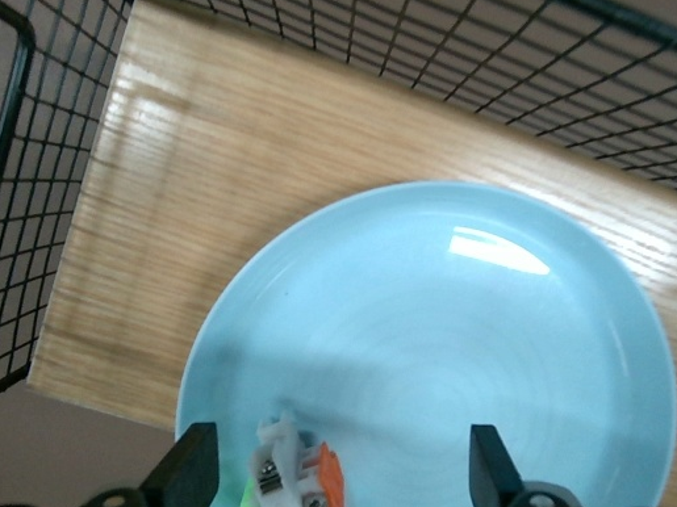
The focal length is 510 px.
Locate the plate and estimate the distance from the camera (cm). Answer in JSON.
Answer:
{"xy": [476, 367], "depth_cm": 19.4}

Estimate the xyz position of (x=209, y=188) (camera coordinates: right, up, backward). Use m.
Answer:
(-0.046, 0.023, -0.189)

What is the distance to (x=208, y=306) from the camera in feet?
0.64

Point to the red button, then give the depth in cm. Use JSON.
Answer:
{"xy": [299, 505], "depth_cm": 16.3}

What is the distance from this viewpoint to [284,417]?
187mm

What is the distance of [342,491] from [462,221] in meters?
0.11

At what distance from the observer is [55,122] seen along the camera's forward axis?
201 millimetres

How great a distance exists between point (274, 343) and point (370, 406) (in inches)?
1.75

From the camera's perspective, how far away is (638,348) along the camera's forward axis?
18.6 centimetres

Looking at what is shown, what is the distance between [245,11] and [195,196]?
0.215ft

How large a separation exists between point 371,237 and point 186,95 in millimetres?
83

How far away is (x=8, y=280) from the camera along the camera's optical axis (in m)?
0.20

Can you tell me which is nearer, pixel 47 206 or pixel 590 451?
pixel 590 451

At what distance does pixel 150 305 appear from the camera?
0.634 ft

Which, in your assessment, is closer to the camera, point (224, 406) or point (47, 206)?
point (224, 406)

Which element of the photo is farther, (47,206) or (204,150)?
(47,206)

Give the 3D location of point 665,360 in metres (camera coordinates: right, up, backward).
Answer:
(0.123, -0.040, -0.181)

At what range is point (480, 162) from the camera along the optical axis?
0.19m

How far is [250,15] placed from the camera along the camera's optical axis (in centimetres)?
18.3
